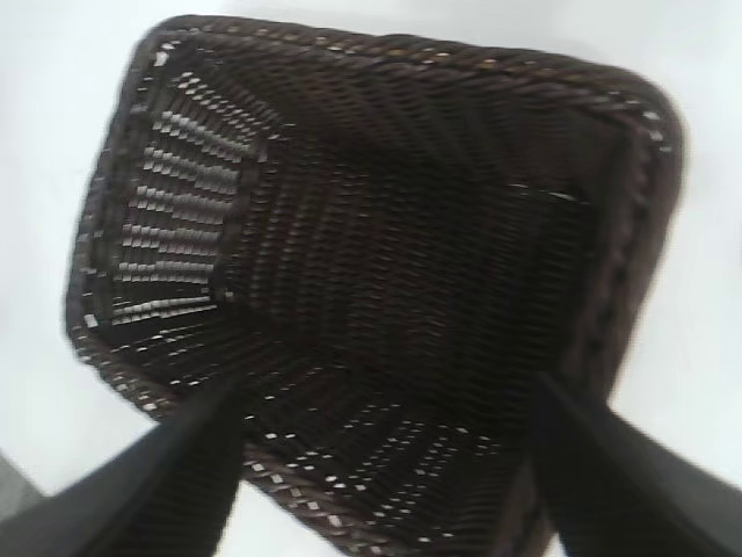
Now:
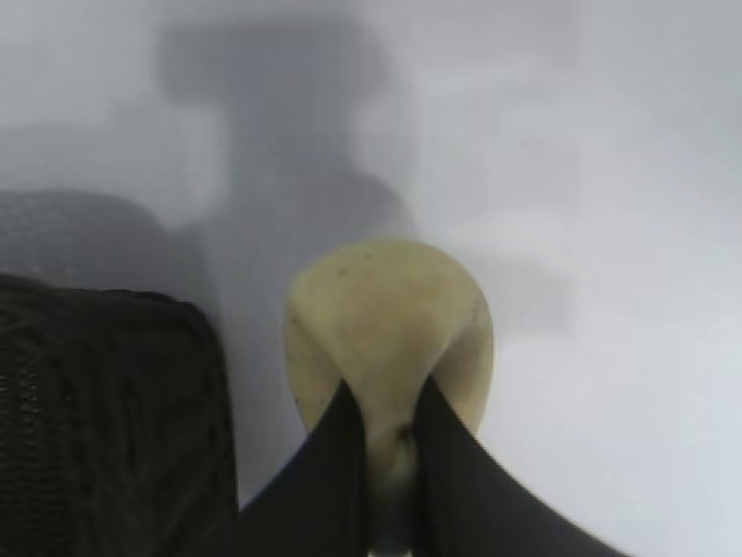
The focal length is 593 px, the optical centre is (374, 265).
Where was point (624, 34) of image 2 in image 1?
out of view
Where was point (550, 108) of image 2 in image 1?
out of view
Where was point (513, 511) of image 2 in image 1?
on the gripper
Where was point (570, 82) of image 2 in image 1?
out of view
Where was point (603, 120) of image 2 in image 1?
out of view
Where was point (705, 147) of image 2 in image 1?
out of view
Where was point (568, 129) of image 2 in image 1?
out of view
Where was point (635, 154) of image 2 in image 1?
out of view
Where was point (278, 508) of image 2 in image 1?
on the gripper
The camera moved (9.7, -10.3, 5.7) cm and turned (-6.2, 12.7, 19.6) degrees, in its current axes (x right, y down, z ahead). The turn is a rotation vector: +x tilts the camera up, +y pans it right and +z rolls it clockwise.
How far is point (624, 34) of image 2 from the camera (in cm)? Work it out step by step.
Match in image 1: out of view, so can't triangulate
Depth ≈ 20.3 cm
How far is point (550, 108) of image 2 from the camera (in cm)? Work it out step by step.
Match in image 1: out of view, so can't triangulate
Depth ≈ 20.8 cm
